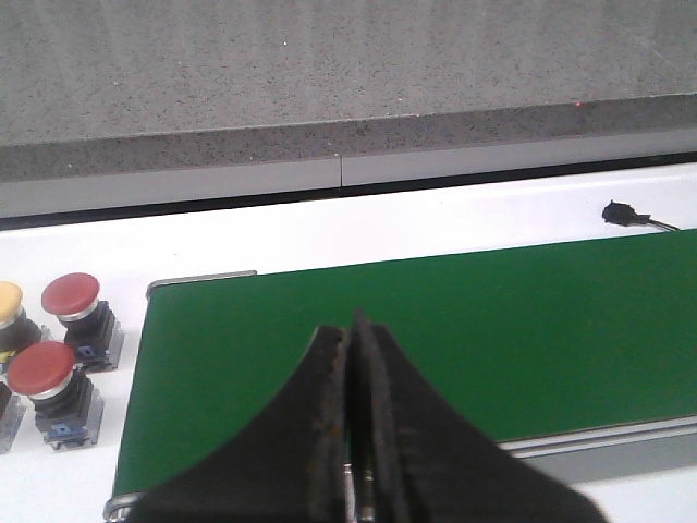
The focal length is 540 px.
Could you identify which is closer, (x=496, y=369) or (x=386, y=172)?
(x=496, y=369)

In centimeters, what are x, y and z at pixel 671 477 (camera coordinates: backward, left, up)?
(-35.4, -21.1, -15.6)

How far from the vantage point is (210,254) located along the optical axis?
1.681ft

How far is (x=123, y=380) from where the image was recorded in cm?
41.4

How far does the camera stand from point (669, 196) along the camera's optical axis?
0.570 metres

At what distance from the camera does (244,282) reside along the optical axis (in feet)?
1.290

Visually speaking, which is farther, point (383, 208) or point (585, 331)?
point (383, 208)

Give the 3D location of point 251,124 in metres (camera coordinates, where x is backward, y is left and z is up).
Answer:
(-0.504, 0.092, 0.107)

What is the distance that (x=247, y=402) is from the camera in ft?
1.059

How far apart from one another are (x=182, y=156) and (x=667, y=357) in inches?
16.80

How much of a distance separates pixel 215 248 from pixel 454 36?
1.257ft

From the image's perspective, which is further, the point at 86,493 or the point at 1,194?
the point at 1,194

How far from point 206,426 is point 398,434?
0.270m

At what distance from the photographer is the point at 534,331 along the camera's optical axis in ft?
1.177

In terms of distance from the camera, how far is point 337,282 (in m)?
0.393

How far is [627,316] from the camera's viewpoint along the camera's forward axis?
0.368 metres

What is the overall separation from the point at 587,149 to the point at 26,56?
63.7cm
